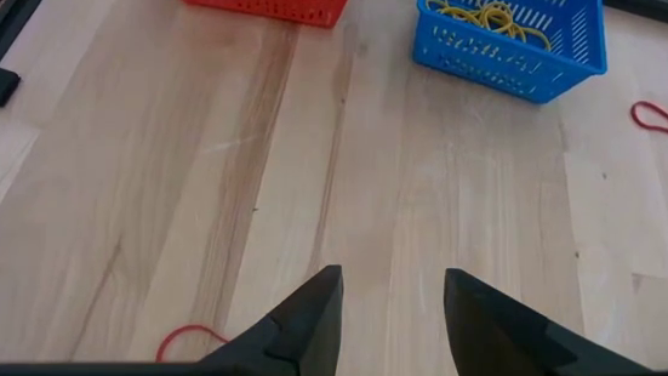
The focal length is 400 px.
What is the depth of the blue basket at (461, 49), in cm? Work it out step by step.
Physical span ≈ 14.6 cm
Edges: (415, 48), (604, 48)
Span in pixels = 604 - 415 = 189 px
Depth = focal length * physical span / span in pixels = 400 * 14.6 / 189 = 30.9 cm
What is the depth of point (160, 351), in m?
0.212
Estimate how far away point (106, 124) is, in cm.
25.7
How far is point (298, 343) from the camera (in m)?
0.063
